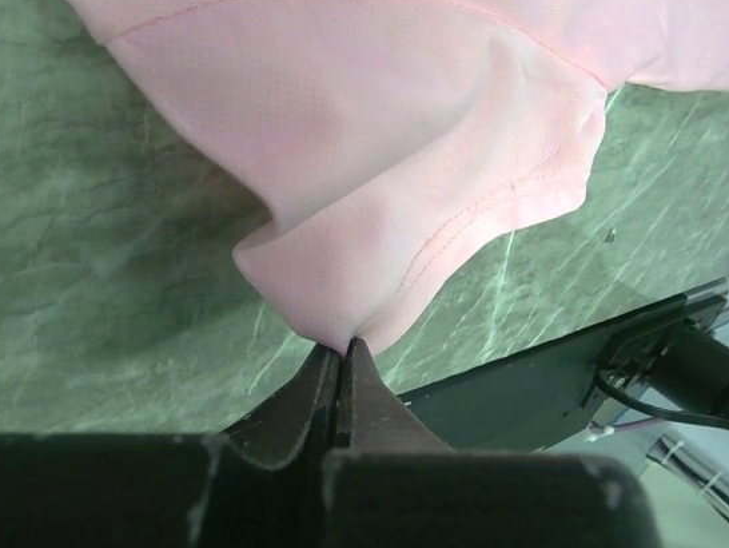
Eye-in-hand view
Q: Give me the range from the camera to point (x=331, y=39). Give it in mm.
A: 134 mm
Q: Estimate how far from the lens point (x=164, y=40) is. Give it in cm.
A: 11.2 cm
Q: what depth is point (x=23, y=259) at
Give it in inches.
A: 4.8 in
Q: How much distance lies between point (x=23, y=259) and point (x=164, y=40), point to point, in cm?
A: 6.1 cm
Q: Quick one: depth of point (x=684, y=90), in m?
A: 0.238 m
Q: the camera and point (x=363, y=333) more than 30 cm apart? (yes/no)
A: no
